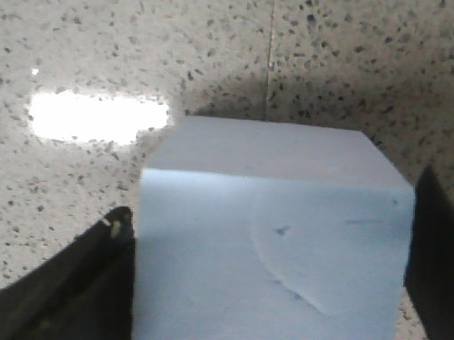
### How big is the gap between the gripper tips and the resting block?
approximately 0.9 inches

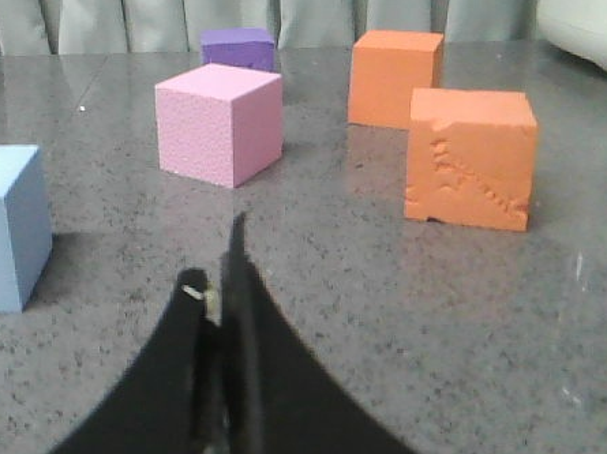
### How big is the gap between the gripper tips and the purple cube?
approximately 17.4 inches

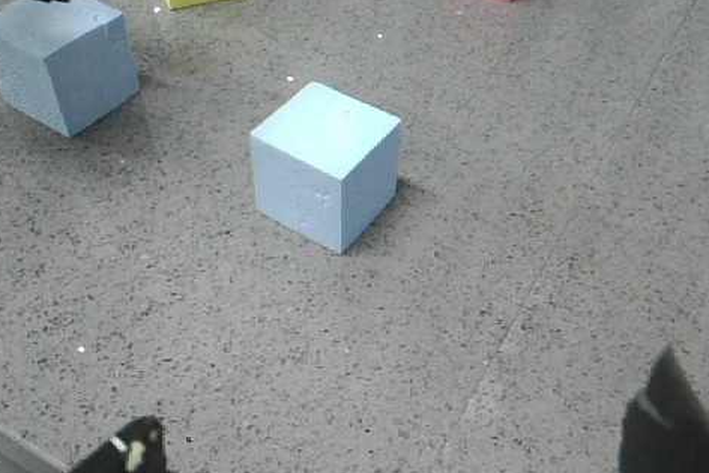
### How big is the gap between the gripper tips and the resting block near [328, 149]?
approximately 11.2 inches

